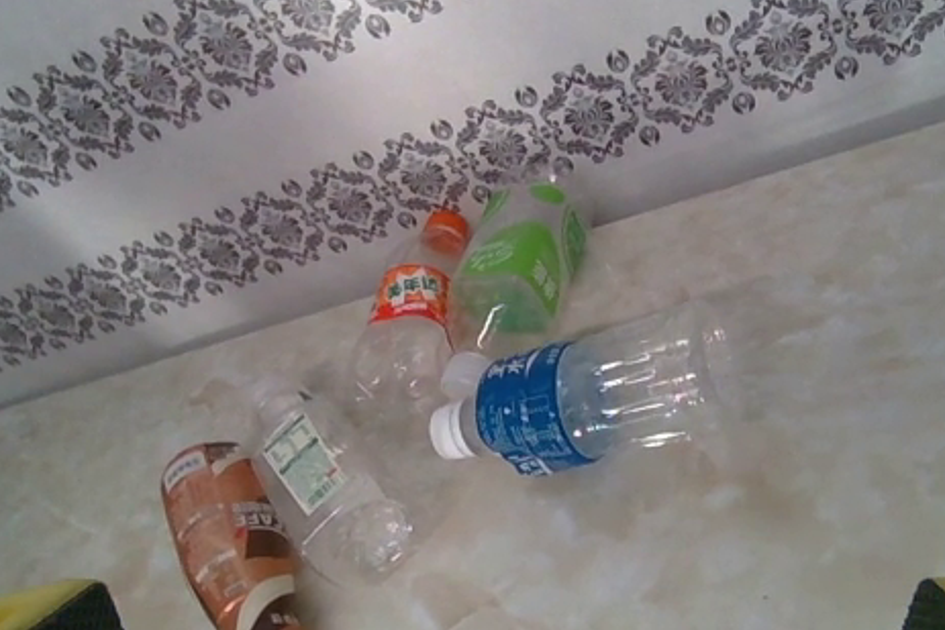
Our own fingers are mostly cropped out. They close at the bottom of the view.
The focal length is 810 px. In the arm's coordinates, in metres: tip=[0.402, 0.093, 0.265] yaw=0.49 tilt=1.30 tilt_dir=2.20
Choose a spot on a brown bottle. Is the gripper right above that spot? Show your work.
Brown bottle: pixel (231, 543)
Spot straight below the gripper: below the image
Gap right in the image ≈ -0.261 m
Gap up in the image ≈ 0.182 m
Image right, in the arm's axes = (cos(yaw), sin(yaw)) = (cos(0.49), sin(0.49)) = (0.882, 0.471)
Image up, in the arm's axes = (-sin(yaw), cos(yaw)) = (-0.471, 0.882)
Move = gap right × image right + gap up × image up = -0.261 × (0.882, 0.471) + 0.182 × (-0.471, 0.882) = (-0.316, 0.038) m
New position = tip + move = (0.402, 0.093) + (-0.316, 0.038) = (0.086, 0.131) m
Distance to move = √((-0.316)² + 0.038²) = 0.318 m
Lined up (within 0.02 m)? 0.318 ≥ 0.02, so no
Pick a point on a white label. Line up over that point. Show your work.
White label: pixel (294, 451)
Spot straight below the gripper: below the image
Gap right in the image ≈ -0.221 m
Gap up in the image ≈ 0.221 m
Image right, in the arm's axes = (cos(yaw), sin(yaw)) = (cos(0.49), sin(0.49)) = (0.882, 0.471)
Image up, in the arm's axes = (-sin(yaw), cos(yaw)) = (-0.471, 0.882)
Move = gap right × image right + gap up × image up = -0.221 × (0.882, 0.471) + 0.221 × (-0.471, 0.882) = (-0.299, 0.091) m
New position = tip + move = (0.402, 0.093) + (-0.299, 0.091) = (0.103, 0.184) m
Distance to move = √((-0.299)² + 0.091²) = 0.313 m
Lined up before the move (within 0.02 m)? 0.313 ≥ 0.02, so no
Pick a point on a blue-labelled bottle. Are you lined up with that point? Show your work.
Blue-labelled bottle: pixel (554, 408)
Spot straight below the gripper: below the image
Gap right in the image ≈ -0.071 m
Gap up in the image ≈ 0.198 m
Image right, in the arm's axes = (cos(yaw), sin(yaw)) = (cos(0.49), sin(0.49)) = (0.882, 0.471)
Image up, in the arm's axes = (-sin(yaw), cos(yaw)) = (-0.471, 0.882)
Move = gap right × image right + gap up × image up = -0.071 × (0.882, 0.471) + 0.198 × (-0.471, 0.882) = (-0.156, 0.141) m
New position = tip + move = (0.402, 0.093) + (-0.156, 0.141) = (0.246, 0.234) m
Distance to move = √((-0.156)² + 0.141²) = 0.210 m
Lined up (within 0.02 m)? 0.210 ≥ 0.02, so no
